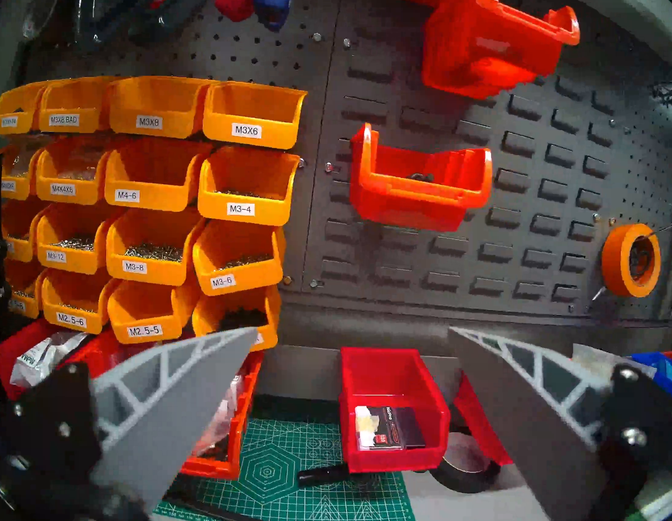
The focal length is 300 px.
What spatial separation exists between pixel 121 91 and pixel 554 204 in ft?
1.821

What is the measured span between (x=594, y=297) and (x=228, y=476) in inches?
22.62

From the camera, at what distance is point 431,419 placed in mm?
313

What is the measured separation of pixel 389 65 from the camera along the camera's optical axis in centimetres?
32.6

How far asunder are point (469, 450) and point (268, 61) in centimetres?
59.8

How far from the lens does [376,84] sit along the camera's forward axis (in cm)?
33.2

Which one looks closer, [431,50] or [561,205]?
[431,50]

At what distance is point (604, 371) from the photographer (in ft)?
1.196

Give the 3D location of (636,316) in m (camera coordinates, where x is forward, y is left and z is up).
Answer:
(0.449, -0.571, -0.112)

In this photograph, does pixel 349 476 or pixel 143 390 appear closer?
pixel 143 390

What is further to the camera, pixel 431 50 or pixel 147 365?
pixel 431 50

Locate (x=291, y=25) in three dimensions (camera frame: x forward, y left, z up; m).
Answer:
(0.309, 0.054, 0.273)

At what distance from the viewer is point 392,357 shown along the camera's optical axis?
38.9cm

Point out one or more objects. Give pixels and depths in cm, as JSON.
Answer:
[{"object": "plain red tool box", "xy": [384, 371], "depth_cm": 39.6}]

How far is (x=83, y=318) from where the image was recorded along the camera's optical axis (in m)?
0.305

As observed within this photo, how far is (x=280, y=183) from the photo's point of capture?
1.099 feet

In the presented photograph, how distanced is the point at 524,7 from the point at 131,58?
1.688 ft

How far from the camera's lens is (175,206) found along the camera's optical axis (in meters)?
0.279
